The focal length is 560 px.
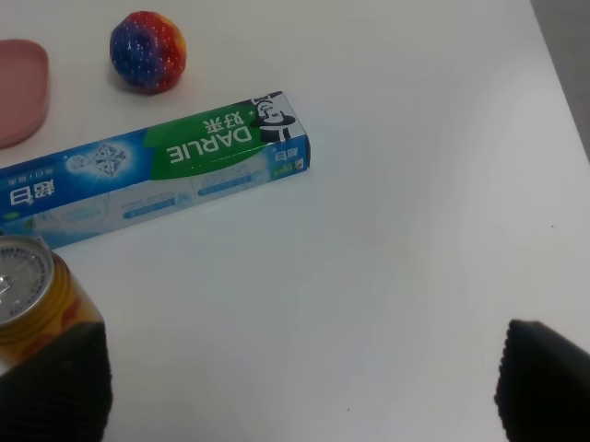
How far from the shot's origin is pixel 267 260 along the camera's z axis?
42.9 centimetres

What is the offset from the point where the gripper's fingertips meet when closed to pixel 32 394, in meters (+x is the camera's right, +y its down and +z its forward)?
(-0.050, 0.001, -0.019)

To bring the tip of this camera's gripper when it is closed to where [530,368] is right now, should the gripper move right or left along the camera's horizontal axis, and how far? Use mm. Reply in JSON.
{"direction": "right", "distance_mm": 47}

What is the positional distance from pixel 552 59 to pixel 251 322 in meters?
0.44

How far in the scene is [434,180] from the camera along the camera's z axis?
1.552 ft

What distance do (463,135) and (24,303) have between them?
1.226ft

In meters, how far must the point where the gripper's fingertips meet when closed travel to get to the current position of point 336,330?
0.28

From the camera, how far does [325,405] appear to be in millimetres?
365

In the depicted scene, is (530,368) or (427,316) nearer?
(530,368)

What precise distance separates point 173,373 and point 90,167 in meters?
0.17

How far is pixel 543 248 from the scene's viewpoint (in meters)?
0.43

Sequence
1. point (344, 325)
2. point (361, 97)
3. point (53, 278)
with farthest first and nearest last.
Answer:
point (361, 97)
point (344, 325)
point (53, 278)

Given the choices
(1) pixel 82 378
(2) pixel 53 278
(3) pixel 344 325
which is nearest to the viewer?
(1) pixel 82 378

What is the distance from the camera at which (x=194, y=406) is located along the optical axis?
36.6 cm

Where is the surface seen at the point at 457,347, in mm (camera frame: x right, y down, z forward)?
(110, 87, 387)

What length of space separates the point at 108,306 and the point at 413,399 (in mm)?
223

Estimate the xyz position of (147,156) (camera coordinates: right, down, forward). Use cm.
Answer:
(-11.5, -5.0, 43.5)

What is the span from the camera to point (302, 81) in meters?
0.55

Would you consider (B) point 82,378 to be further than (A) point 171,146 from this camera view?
No

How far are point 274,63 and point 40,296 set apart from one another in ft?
1.11

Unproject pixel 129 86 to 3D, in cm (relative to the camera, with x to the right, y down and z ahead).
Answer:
(-16.1, -13.0, 54.4)

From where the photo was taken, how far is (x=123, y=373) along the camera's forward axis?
1.244 feet

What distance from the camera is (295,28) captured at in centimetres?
59.4

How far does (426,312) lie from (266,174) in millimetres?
168

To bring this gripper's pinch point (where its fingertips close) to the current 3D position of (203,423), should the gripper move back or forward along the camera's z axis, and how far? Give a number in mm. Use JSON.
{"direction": "forward", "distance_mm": 239}

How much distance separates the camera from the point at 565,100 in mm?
526
